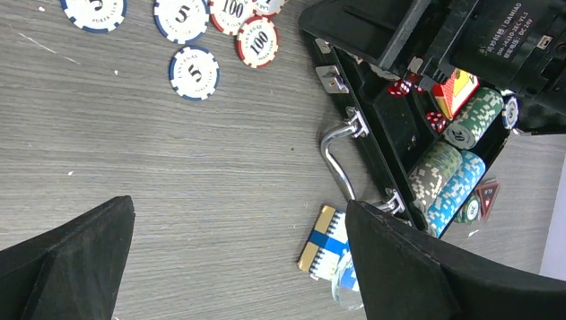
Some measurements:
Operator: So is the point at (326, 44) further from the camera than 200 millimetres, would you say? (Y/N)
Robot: Y
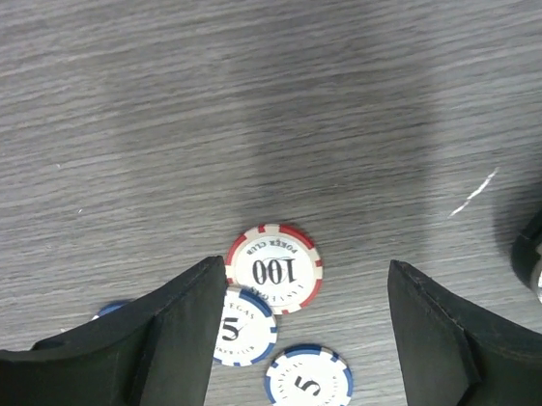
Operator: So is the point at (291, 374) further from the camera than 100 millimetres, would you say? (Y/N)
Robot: Y
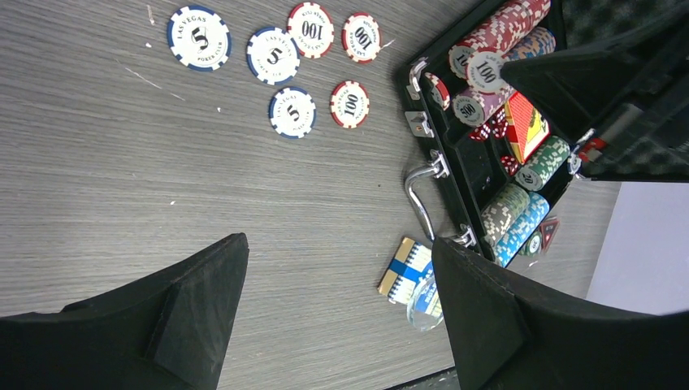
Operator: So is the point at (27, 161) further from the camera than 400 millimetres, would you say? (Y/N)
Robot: N
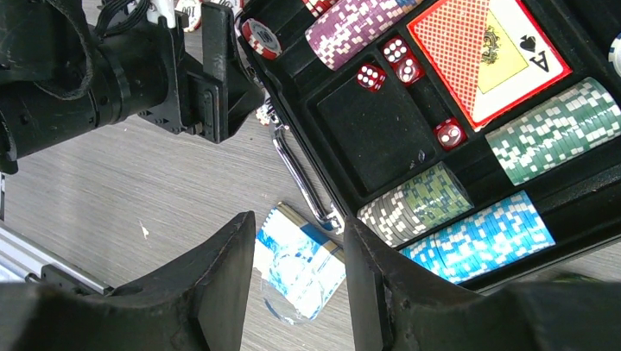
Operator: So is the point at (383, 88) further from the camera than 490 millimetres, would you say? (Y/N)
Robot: N
